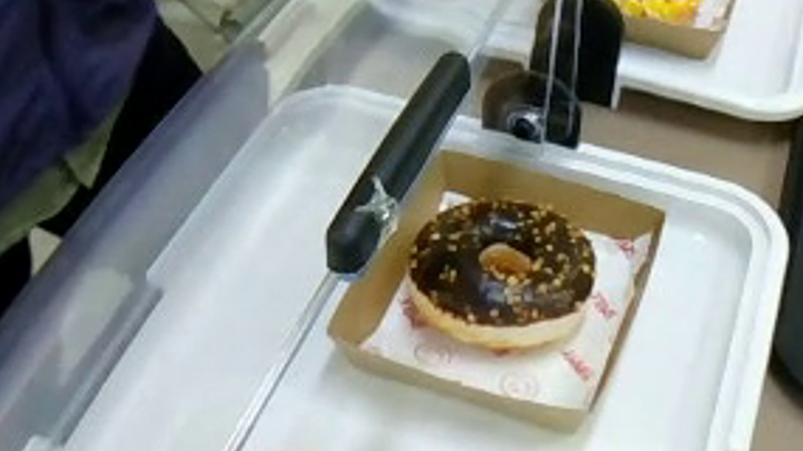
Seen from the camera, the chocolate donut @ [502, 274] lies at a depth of 19.9 in.
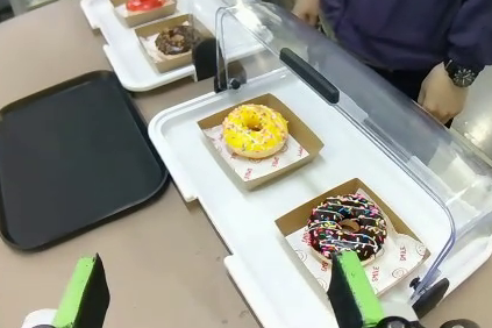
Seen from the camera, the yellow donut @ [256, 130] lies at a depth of 23.8 in.
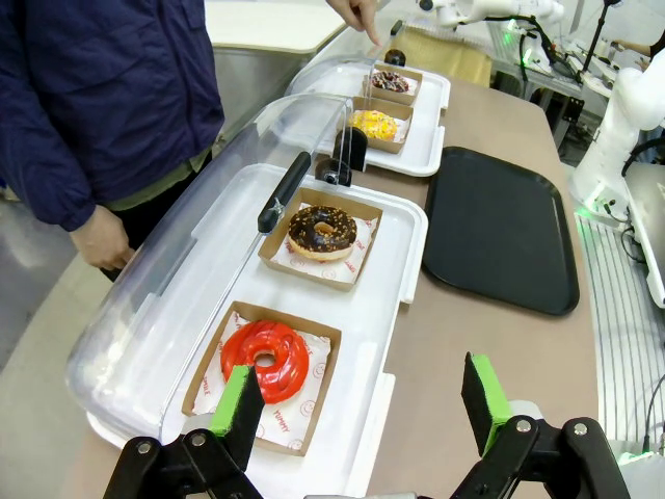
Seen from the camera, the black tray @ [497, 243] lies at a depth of 21.9 in.
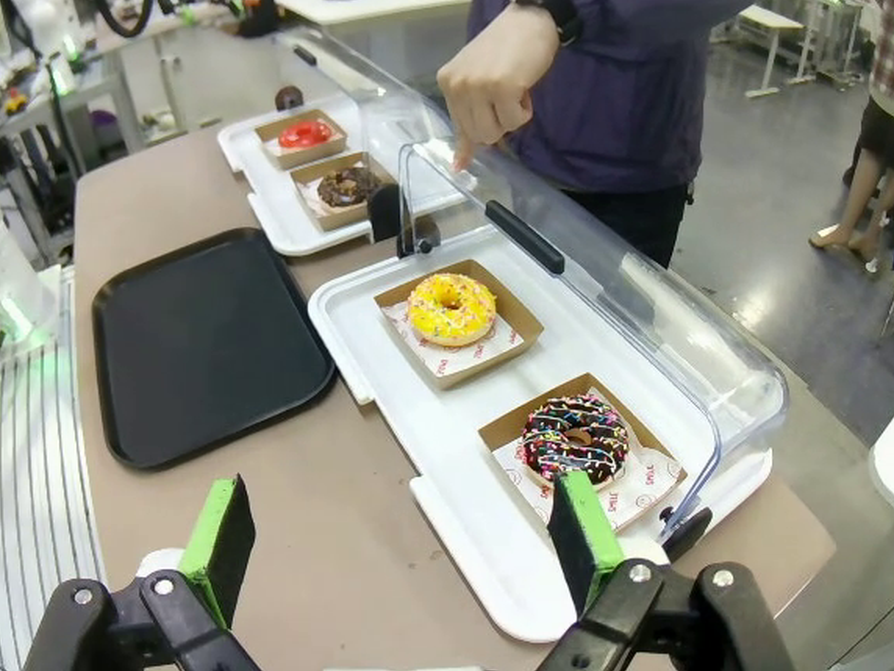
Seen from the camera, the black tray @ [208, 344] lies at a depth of 24.1 in.
